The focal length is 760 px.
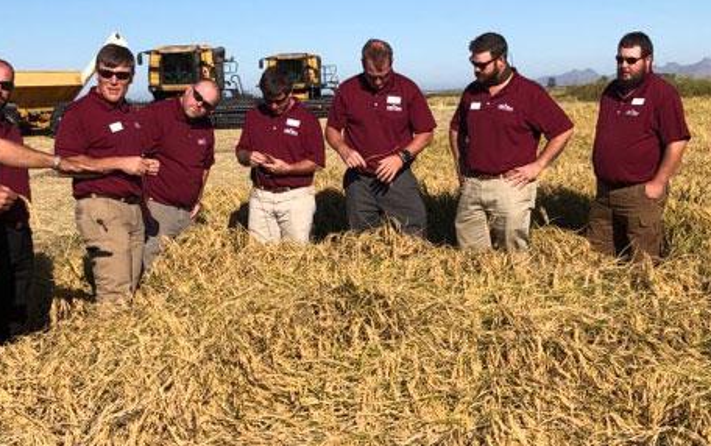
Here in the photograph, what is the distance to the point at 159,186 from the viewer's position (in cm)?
628

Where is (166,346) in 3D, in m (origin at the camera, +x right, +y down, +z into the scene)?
(-1.02, 0.67, 4.14)

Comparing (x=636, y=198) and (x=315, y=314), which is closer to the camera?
(x=315, y=314)

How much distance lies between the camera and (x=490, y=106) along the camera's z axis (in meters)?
5.58

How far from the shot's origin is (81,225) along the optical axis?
206 inches

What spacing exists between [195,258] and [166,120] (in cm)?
119

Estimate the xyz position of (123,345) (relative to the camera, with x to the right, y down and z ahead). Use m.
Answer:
(-1.27, 0.68, 4.24)

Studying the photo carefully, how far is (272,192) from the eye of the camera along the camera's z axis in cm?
622

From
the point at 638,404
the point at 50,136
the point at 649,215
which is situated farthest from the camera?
the point at 50,136

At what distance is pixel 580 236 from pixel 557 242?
37 cm

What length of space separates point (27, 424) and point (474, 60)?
372 cm

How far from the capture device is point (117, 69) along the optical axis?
16.4 feet

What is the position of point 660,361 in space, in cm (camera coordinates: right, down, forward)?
(150, 68, 364)

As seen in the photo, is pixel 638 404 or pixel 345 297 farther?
pixel 345 297

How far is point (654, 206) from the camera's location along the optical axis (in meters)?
5.40

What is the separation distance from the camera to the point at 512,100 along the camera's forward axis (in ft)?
18.2

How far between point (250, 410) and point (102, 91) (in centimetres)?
255

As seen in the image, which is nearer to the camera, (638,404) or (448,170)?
(638,404)

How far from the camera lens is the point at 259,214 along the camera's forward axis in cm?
629

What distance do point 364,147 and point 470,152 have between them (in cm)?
86

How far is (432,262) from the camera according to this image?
17.0 ft

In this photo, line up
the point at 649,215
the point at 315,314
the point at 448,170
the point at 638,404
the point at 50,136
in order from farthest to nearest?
1. the point at 50,136
2. the point at 448,170
3. the point at 649,215
4. the point at 315,314
5. the point at 638,404

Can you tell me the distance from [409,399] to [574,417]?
78 cm
